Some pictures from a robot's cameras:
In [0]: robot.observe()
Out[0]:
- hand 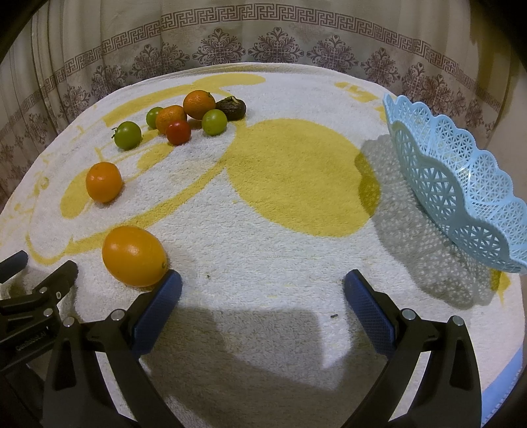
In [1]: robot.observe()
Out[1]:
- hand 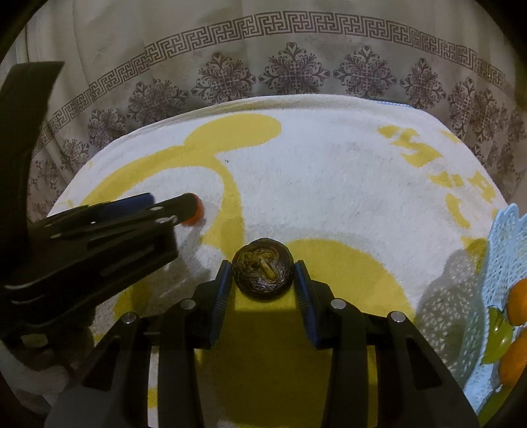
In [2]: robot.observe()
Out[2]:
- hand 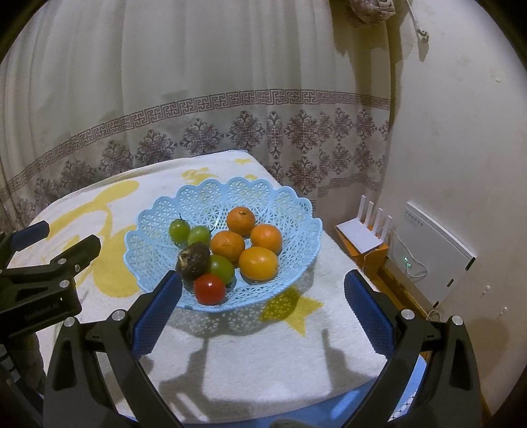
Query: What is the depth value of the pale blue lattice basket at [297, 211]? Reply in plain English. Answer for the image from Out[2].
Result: I'd estimate 251 mm.
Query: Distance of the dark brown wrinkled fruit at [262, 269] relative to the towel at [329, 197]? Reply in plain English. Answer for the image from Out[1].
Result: About 91 mm, straight-line.
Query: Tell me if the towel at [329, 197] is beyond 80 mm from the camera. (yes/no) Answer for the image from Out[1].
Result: yes
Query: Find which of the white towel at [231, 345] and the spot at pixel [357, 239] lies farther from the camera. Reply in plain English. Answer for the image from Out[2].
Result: The spot at pixel [357, 239] is farther.
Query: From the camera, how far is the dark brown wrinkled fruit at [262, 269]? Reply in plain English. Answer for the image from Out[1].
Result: 111 mm from the camera.
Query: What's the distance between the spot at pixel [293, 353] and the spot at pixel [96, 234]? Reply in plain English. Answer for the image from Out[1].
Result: My estimate is 122 mm.
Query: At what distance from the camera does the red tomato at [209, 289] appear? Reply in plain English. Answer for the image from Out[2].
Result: Maybe 160 mm.
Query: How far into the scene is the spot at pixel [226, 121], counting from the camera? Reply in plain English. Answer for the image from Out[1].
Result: It's roughly 308 mm from the lens.
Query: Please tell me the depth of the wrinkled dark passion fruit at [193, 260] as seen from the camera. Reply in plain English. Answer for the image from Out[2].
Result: Roughly 172 mm from the viewpoint.
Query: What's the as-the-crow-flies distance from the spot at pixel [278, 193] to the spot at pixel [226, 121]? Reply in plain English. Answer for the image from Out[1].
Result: Best guess: 202 mm.
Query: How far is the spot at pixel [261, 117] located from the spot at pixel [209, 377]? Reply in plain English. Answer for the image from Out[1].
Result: Close to 333 mm.
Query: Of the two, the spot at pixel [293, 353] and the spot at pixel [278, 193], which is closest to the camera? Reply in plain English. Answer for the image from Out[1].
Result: The spot at pixel [293, 353], by the look of it.
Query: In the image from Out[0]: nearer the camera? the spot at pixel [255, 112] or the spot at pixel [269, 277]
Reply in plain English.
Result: The spot at pixel [269, 277] sits closer.
